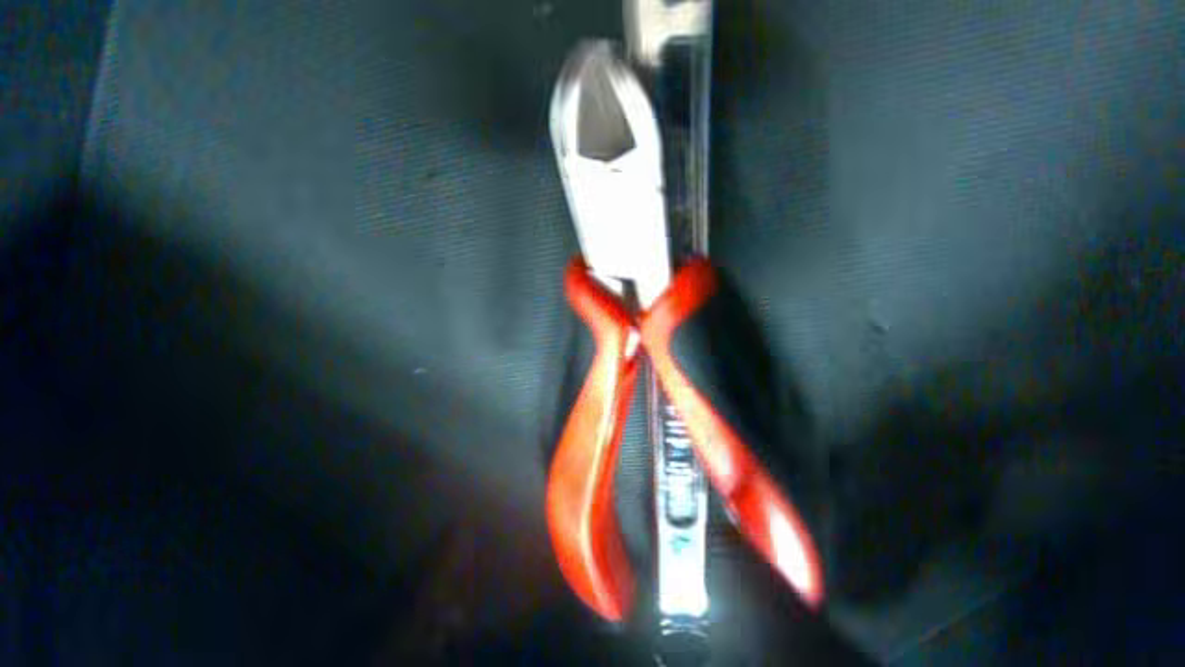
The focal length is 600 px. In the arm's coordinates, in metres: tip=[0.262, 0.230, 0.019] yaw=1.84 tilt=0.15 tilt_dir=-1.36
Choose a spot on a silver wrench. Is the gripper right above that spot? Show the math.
Silver wrench: at (689, 538)
Where the gripper would land: (600, 484)
Gap right in the image ≈ 0.018 m
Gap up in the image ≈ -0.017 m
Image right, in the arm's axes = (cos(yaw), sin(yaw)) = (cos(1.84), sin(1.84)) = (-0.266, 0.964)
Image up, in the arm's axes = (-sin(yaw), cos(yaw)) = (-0.964, -0.266)
Move = gap right × image right + gap up × image up = 0.018 × (-0.266, 0.964) + (-0.017) × (-0.964, -0.266) = (0.012, 0.022) m
Goal = tip + move = (0.262, 0.230) + (0.012, 0.022) = (0.274, 0.252) m
Length of the move = √(0.012² + 0.022²) = 0.025 m
Lined up (within 0.02 m)? 0.025 ≥ 0.02, so no
